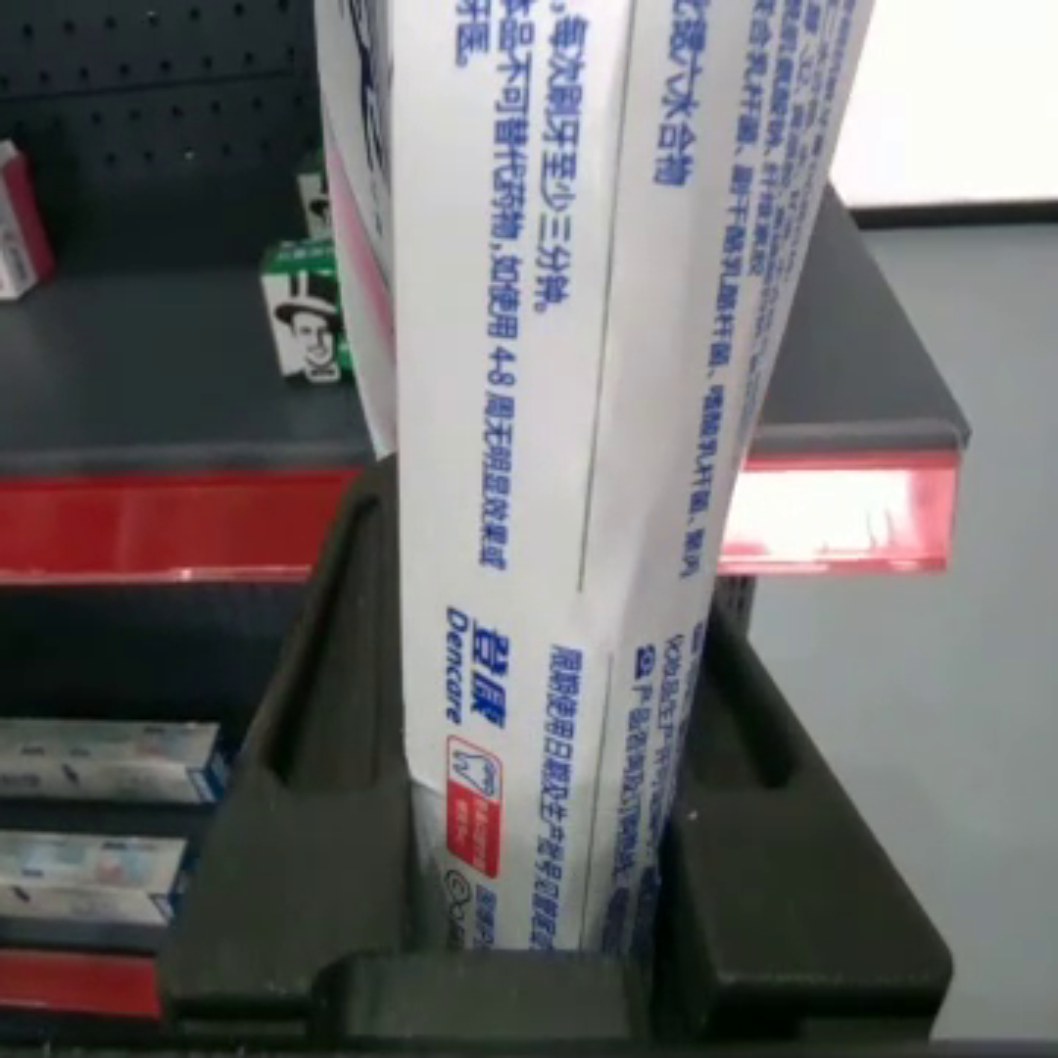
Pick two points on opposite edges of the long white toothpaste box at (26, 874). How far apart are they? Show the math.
Actual size: about 5.7 cm
Edge pixels: (24, 916), (28, 834)
Apparent size = sqrt((28 - 24)^2 + (916 - 834)^2) = 82 px
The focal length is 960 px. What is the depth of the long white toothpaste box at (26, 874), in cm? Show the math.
Depth = focal length * actual size / apparent size = 960 * 5.7 / 82 = 66.7 cm
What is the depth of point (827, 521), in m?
0.337
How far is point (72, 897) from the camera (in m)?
0.655
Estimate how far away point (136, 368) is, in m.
0.416
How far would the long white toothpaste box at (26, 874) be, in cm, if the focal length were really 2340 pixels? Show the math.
Depth = focal length * actual size / apparent size = 2340 * 5.7 / 82 = 162.7 cm
